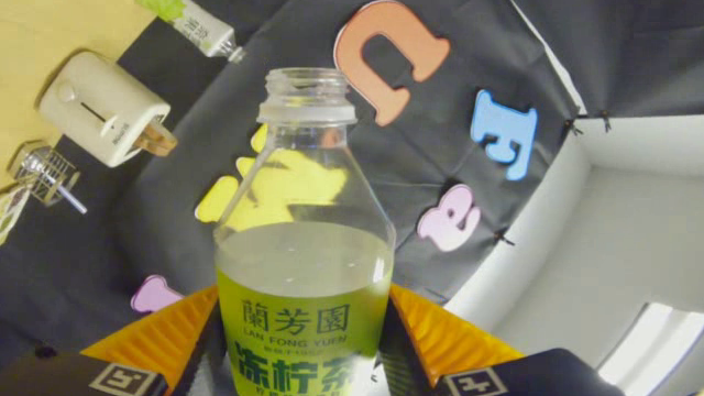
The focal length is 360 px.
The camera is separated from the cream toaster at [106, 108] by 40 centimeters.
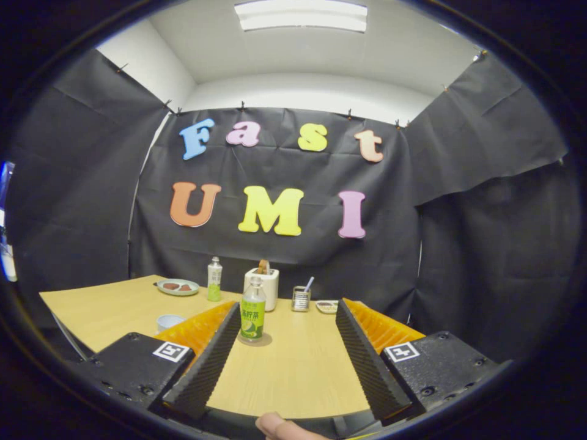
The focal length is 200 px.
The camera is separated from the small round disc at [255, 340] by 42 centimeters.
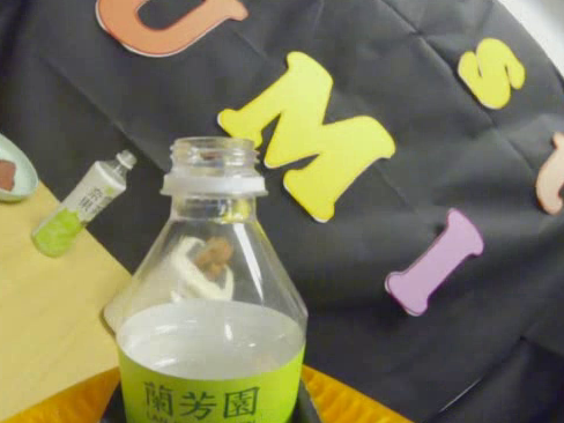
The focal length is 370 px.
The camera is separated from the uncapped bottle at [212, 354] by 9 centimeters.
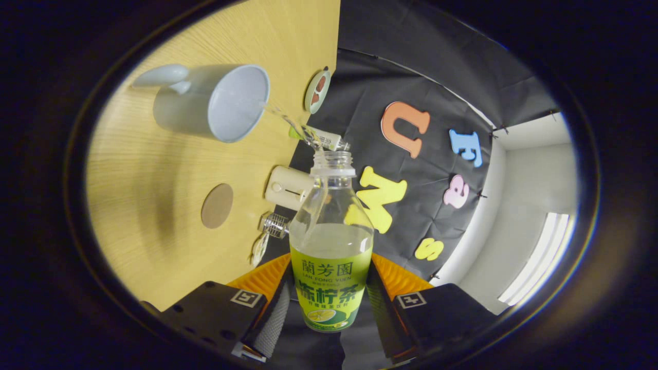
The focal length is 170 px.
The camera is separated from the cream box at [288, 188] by 50 centimeters.
